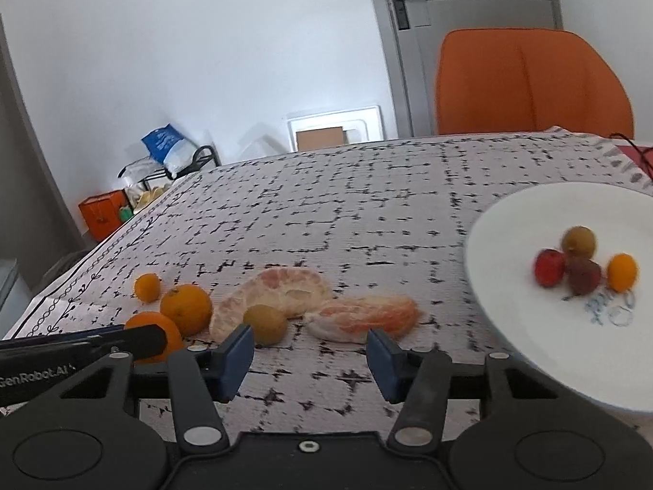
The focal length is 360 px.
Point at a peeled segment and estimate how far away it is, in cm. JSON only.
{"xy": [361, 314], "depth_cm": 20.1}
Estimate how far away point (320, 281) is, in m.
0.249
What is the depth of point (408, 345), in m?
0.198
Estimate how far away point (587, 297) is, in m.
0.177
